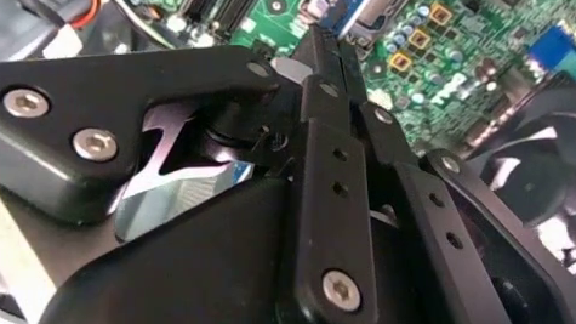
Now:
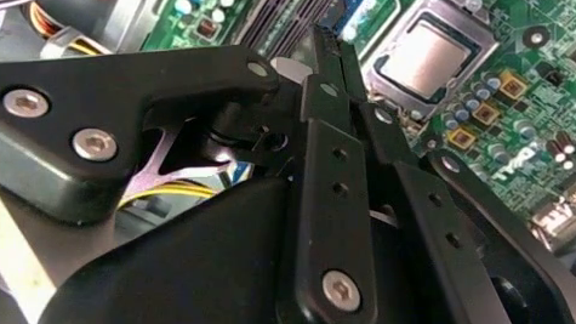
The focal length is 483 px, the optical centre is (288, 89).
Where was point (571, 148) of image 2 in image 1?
[494, 71]
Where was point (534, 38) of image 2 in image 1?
out of view
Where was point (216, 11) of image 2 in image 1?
out of view
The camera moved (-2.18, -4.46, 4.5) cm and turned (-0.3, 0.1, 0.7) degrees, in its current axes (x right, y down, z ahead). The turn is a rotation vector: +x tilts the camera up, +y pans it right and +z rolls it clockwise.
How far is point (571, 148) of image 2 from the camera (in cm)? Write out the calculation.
Same point in image 1: (494, 71)
Lens distortion: small
With the camera's turn undone = (494, 71) rotated by (0.3, -0.1, -0.7) degrees = (493, 66)
Parallax in y = 66 - 148 = -82 px
Pixels from centre = 66 - 89 = -23 px
Depth = (focal length * move down - pixels from centre * move ahead) / parallax = (483 * (-4.46) - (-23) * 4.5) / (-82) = (-2154.18 - (-103.5)) / (-82) = -2050.68 / (-82) = 25.0 cm
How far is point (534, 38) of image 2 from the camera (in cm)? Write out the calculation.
Same point in image 1: out of view, so can't triangulate
Estimated depth: about 22.5 cm
